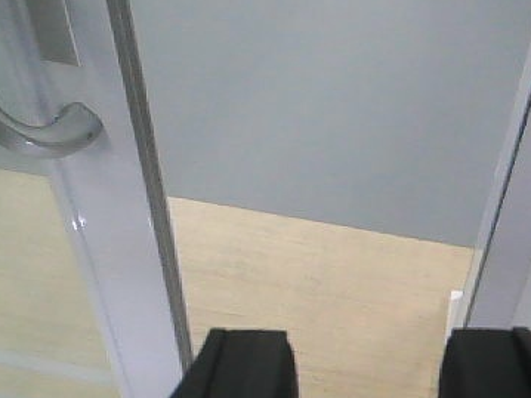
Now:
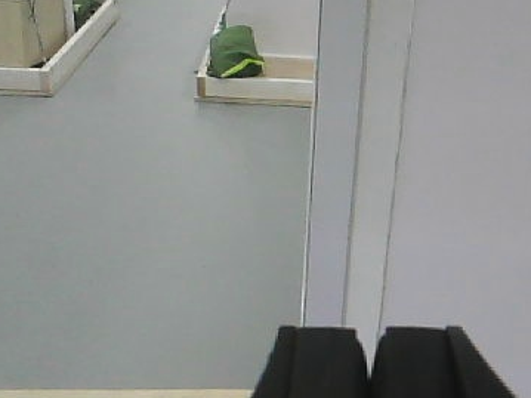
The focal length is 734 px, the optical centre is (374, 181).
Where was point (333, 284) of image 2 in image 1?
[509, 287]
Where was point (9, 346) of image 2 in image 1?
[196, 156]
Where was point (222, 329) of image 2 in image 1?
[384, 168]
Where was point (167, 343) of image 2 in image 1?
[333, 176]
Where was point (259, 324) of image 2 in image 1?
[420, 168]
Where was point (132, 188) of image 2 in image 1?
out of view
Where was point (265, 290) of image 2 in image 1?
[429, 132]
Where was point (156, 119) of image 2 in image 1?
out of view
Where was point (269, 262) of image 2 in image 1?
[437, 101]
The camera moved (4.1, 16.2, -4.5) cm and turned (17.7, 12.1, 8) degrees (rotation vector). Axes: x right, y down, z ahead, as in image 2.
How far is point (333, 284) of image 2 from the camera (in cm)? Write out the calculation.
Same point in image 1: (509, 287)
Lens distortion: small
Corrected for the turn = (509, 287) rotated by (-17.7, -12.1, -8) degrees = (388, 522)
Disparity in y = 522 - 284 = 238 px
Pixels from centre = 522 - 181 = 341 px
Depth = (focal length * move down - pixels from centre * move ahead) / disparity = (734 * 16.2 - 341 * (-4.5)) / 238 = (11890.8 - (-1534.5)) / 238 = 13425.3 / 238 = 56.4 cm
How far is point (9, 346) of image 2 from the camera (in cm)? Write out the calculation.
Same point in image 1: (196, 156)
Lens distortion: small
Corrected for the turn = (196, 156) rotated by (-17.7, -12.1, -8) degrees = (22, 437)
Disparity in y = 437 - 346 = 91 px
Pixels from centre = 437 - 181 = 256 px
Depth = (focal length * move down - pixels from centre * move ahead) / disparity = (734 * 16.2 - 256 * (-4.5)) / 91 = (11890.8 - (-1152)) / 91 = 13042.8 / 91 = 143.3 cm
